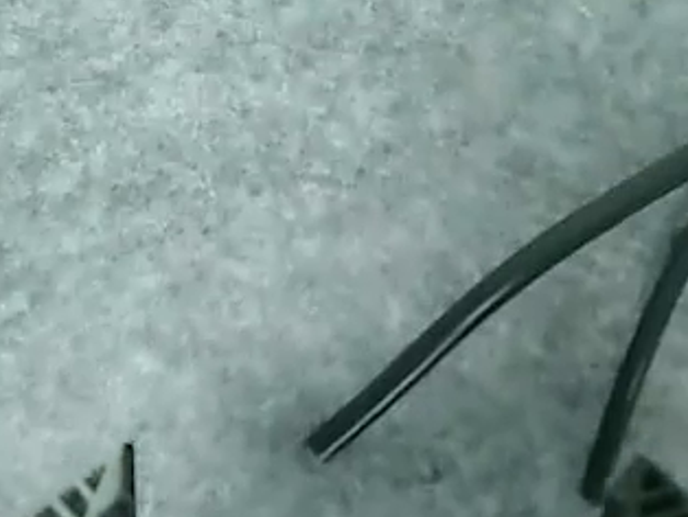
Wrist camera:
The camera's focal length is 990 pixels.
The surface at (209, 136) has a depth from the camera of 7.4 inches.
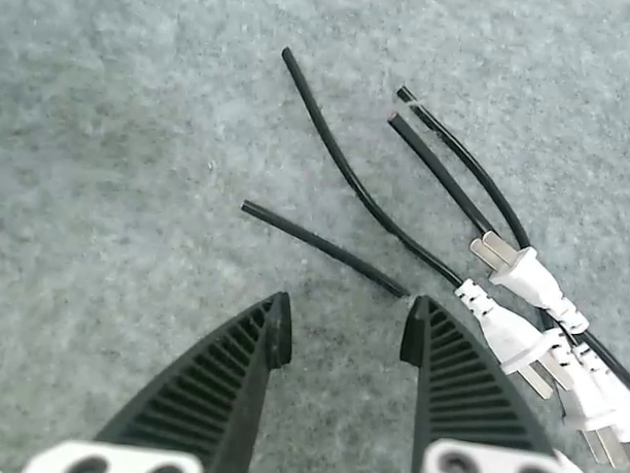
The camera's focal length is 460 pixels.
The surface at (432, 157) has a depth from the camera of 7.8 inches.
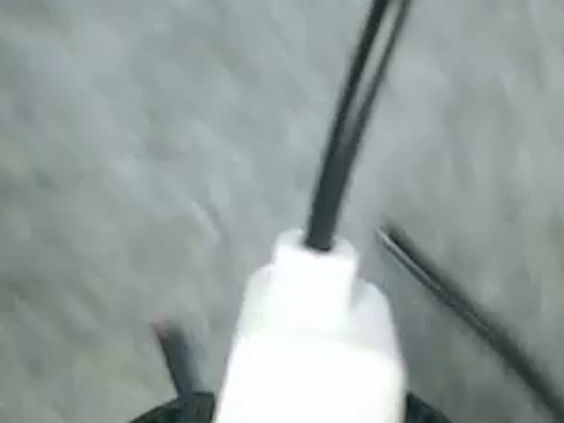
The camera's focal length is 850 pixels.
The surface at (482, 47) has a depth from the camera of 7.3 inches.
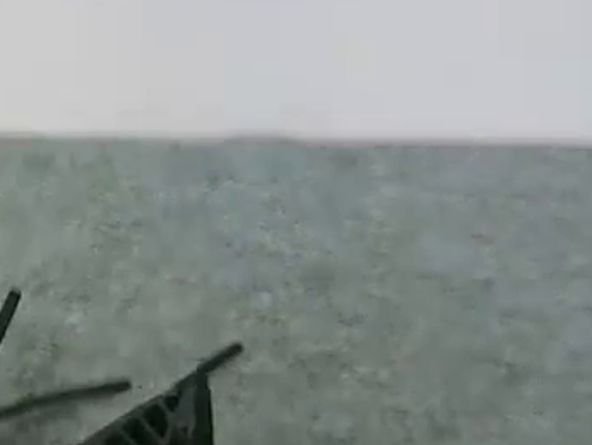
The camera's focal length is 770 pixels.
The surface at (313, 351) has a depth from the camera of 11.6 inches.
